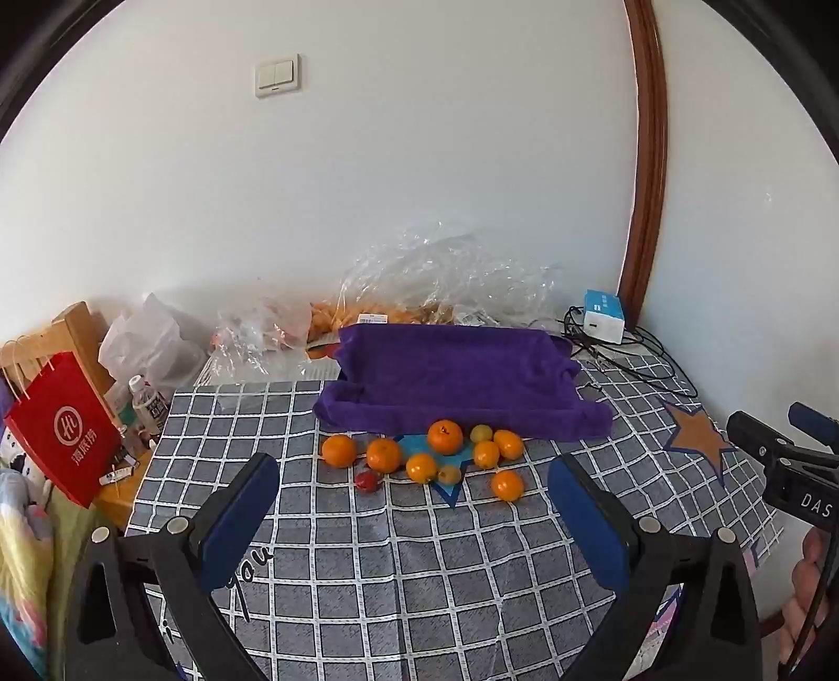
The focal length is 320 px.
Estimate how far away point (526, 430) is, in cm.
37.9
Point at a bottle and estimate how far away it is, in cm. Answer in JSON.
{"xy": [150, 407], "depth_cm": 42.8}
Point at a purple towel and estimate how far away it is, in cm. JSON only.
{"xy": [406, 376], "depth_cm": 47.9}
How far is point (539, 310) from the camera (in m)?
0.614
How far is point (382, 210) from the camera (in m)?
0.563
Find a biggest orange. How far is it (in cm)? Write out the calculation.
Position in the image: (383, 452)
Opposite edges: (366, 456), (401, 456)
Size in pixels = 401 - 366 = 35 px
Physical size ≈ 3.9 cm
Distance = focal length × physical size / size in pixels = 320 × 3.9 / 35 = 35.7 cm
